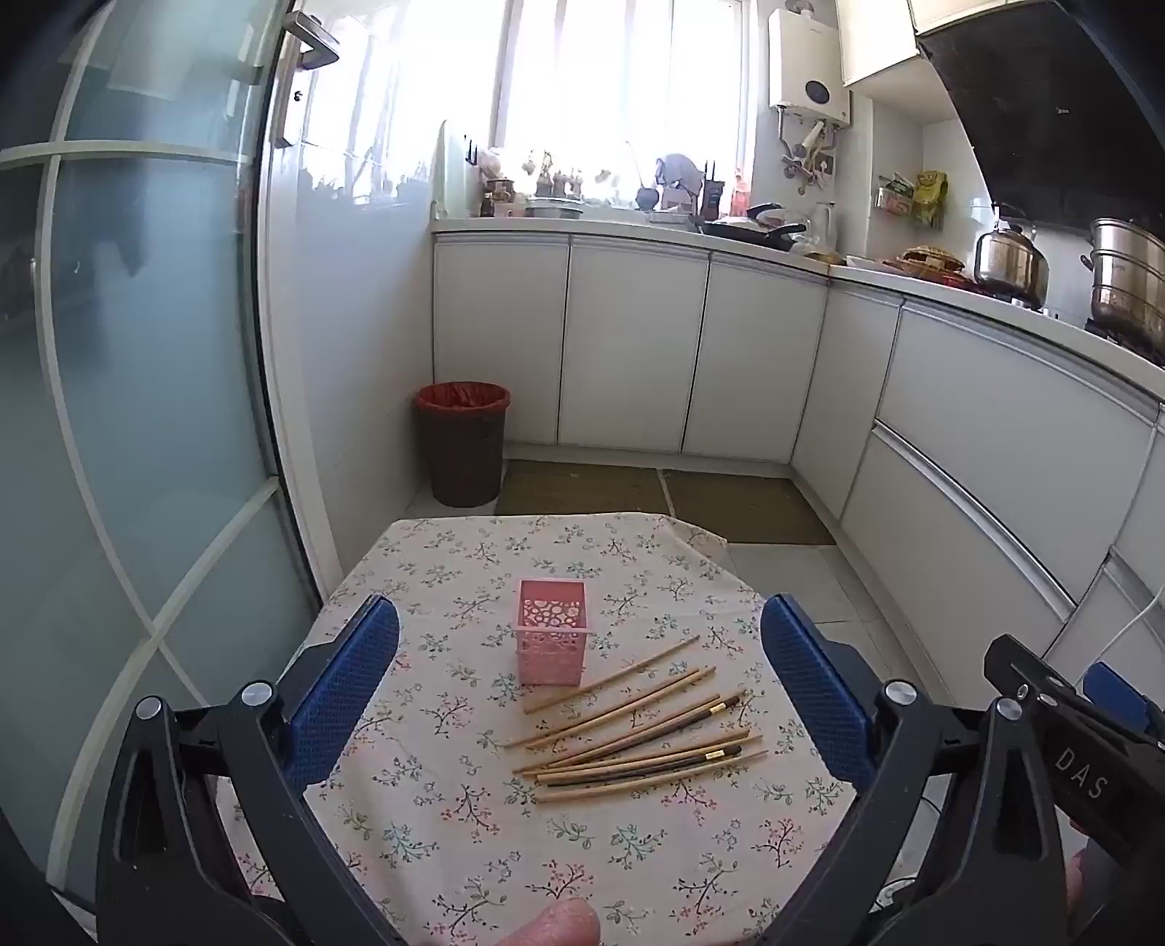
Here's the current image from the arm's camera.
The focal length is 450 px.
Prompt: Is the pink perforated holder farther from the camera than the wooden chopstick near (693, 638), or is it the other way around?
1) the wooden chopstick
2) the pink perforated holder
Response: 1) the wooden chopstick

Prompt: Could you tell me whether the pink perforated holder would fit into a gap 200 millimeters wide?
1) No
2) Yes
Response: 2) Yes

